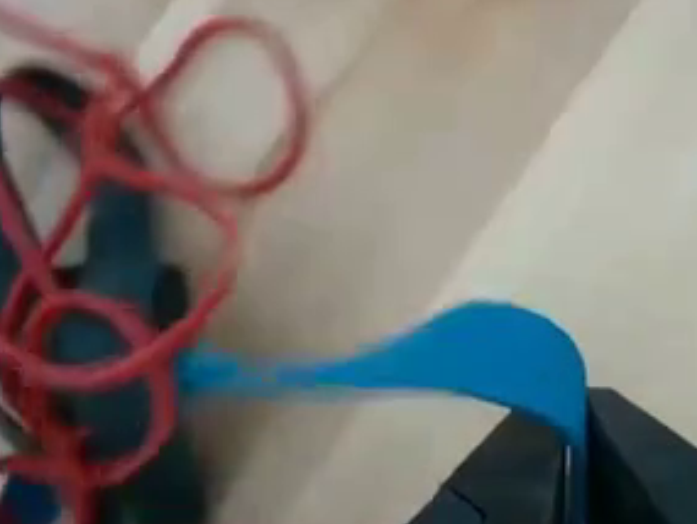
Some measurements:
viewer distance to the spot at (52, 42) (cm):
20.2
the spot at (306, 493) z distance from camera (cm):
17.3
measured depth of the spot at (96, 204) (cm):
18.0
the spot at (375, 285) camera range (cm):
17.7
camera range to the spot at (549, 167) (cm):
17.2
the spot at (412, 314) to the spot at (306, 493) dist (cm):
4.5
